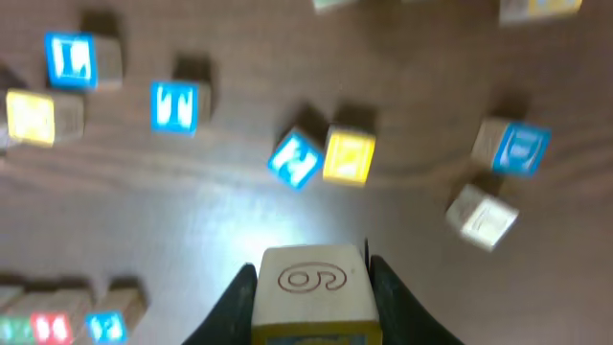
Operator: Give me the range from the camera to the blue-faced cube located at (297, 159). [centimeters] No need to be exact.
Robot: 21
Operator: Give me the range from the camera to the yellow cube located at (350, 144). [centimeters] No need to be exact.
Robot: 21
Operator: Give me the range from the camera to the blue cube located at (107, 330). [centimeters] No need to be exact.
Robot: 26
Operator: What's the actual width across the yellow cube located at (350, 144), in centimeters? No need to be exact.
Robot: 3
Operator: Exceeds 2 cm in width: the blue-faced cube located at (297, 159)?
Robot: Yes.
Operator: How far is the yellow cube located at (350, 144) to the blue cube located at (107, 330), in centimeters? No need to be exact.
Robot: 26
